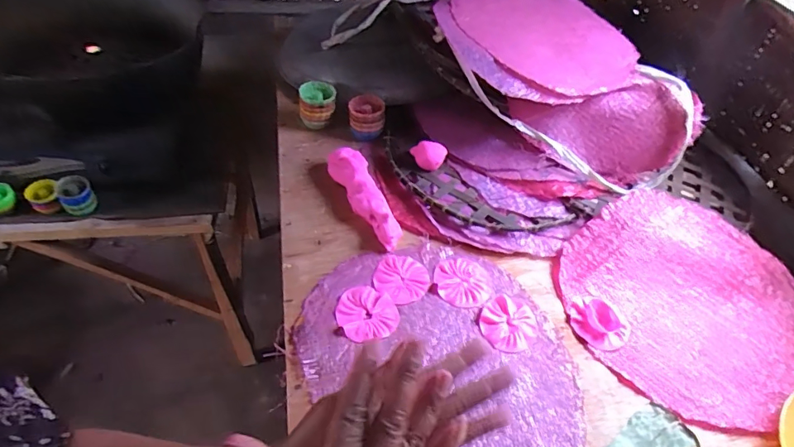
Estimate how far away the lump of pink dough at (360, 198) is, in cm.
73.6
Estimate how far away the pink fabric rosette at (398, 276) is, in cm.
65.7
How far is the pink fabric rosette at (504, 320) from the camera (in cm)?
62.6
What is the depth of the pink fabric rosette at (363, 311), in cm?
61.8
